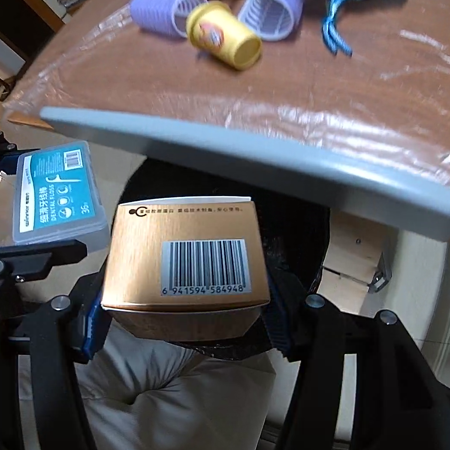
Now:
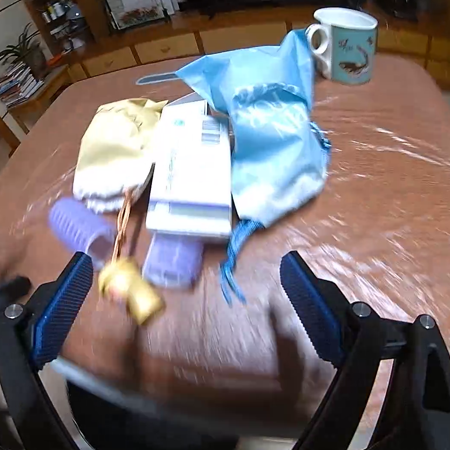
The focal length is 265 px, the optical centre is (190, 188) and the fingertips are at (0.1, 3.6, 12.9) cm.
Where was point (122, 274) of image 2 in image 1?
[215, 11]
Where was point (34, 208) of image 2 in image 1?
[107, 24]
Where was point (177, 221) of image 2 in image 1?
out of view
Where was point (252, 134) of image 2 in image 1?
out of view
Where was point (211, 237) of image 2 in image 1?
out of view
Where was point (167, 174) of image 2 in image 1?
out of view
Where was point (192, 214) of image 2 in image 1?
out of view
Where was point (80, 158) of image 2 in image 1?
out of view
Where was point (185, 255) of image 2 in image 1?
out of view
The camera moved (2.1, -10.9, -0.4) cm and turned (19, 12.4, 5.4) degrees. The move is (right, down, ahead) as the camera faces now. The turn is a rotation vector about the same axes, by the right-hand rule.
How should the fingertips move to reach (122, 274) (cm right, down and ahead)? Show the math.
Same point in image 1: (215, 11)
Lens distortion: too large to triangulate
Depth ≈ 15.6 cm
Right of the camera ≈ -4.2 cm
Down from the camera ≈ 5.3 cm
Offset = (right, down, depth) - fingertips = (-4.2, 5.3, 15.6) - (0.1, 3.6, 12.9) = (-4.3, 1.7, 2.7) cm
Between the fingers? no
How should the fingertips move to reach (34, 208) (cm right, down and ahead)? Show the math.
Same point in image 1: (107, 24)
Lens distortion: too large to triangulate
Depth ≈ 26.7 cm
Right of the camera ≈ -17.9 cm
Down from the camera ≈ 2.3 cm
Offset = (right, down, depth) - fingertips = (-17.9, 2.3, 26.7) - (0.1, 3.6, 12.9) = (-18.0, -1.3, 13.8) cm
Between the fingers? no
